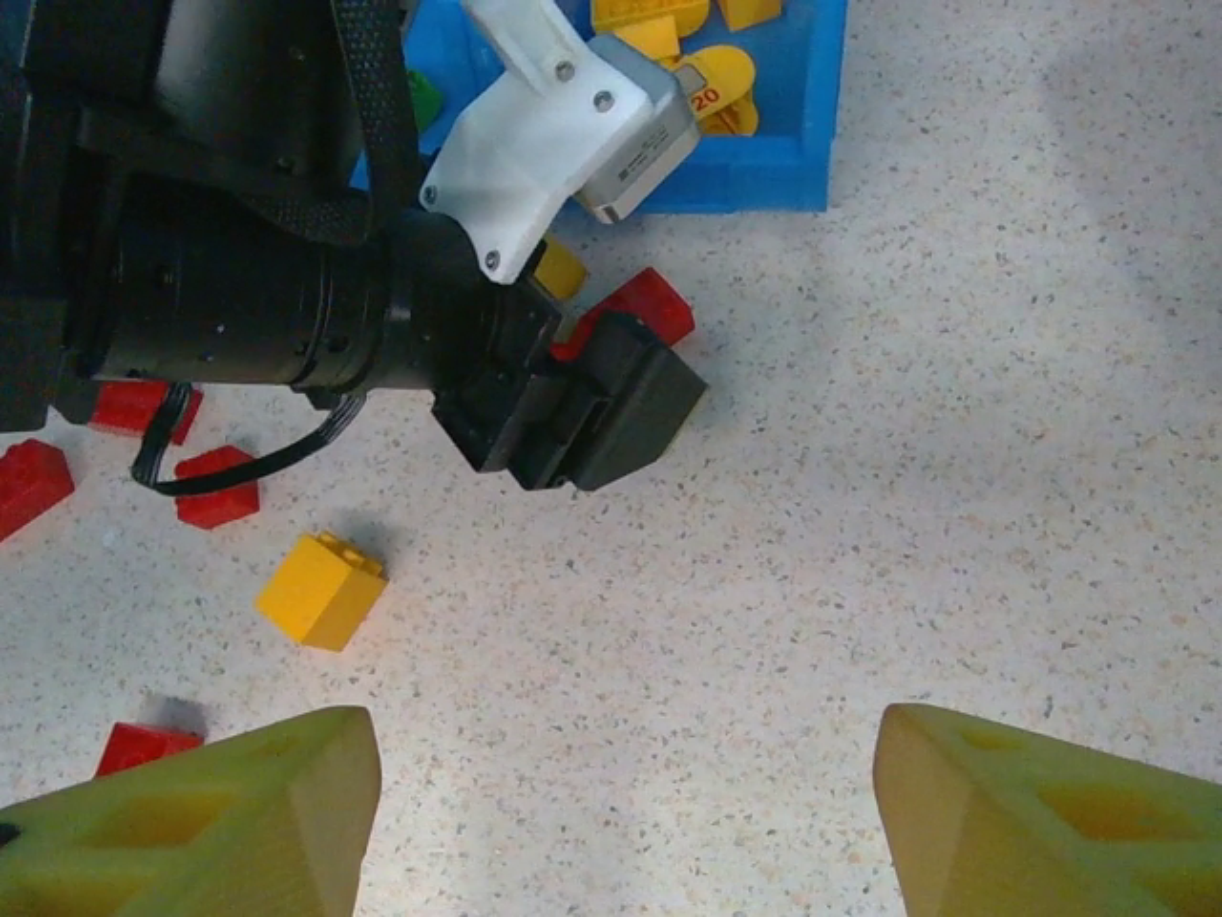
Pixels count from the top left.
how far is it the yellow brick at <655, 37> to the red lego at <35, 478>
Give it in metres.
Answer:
0.396
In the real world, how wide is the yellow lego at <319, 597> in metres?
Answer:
0.042
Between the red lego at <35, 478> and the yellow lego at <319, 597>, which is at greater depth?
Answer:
red lego
